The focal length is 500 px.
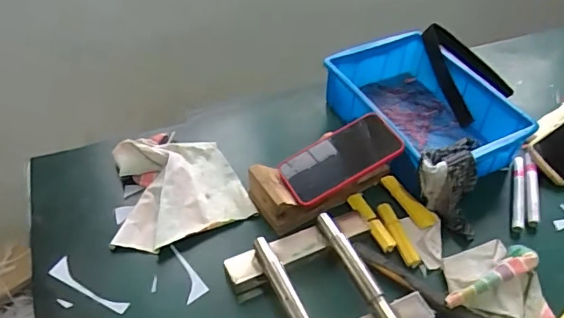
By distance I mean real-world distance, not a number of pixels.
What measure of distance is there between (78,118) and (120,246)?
94.5 cm

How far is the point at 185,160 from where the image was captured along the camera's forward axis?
0.723 meters

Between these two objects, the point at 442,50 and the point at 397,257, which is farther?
the point at 442,50

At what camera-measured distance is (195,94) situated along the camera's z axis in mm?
1524

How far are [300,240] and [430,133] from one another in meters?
0.312

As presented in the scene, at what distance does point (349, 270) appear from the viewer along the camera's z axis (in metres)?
0.599

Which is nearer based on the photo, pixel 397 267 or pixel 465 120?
pixel 397 267

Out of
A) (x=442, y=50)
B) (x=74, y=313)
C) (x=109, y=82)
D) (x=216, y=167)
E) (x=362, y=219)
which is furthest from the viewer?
(x=109, y=82)

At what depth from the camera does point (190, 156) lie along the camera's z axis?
0.742 metres

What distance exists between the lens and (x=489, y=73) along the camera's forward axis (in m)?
0.819

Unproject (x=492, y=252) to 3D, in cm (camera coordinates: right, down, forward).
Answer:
(27.7, 12.4, 64.9)

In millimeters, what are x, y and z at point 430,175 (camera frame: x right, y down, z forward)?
(197, 22, 654)

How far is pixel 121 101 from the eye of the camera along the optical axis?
150.0 centimetres

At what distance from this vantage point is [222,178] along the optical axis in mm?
734

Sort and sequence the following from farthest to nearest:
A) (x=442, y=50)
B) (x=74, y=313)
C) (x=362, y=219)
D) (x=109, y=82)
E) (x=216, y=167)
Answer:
(x=109, y=82), (x=442, y=50), (x=216, y=167), (x=362, y=219), (x=74, y=313)

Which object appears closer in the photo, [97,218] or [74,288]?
[74,288]

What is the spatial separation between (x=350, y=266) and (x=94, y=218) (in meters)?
0.353

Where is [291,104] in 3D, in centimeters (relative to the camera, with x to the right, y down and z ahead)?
(1.6, -9.4, 85.9)

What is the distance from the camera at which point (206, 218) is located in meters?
0.676

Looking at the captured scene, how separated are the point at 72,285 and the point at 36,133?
1.046 meters

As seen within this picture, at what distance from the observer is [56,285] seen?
23.97 inches

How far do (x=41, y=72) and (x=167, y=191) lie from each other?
2.983ft

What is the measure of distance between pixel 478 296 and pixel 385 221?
5.89 inches
